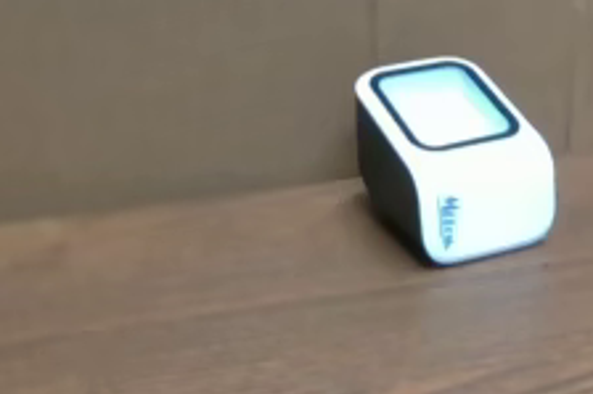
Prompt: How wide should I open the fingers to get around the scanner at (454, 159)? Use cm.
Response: approximately 11.5 cm

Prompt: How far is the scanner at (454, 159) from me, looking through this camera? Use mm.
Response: approximately 487 mm

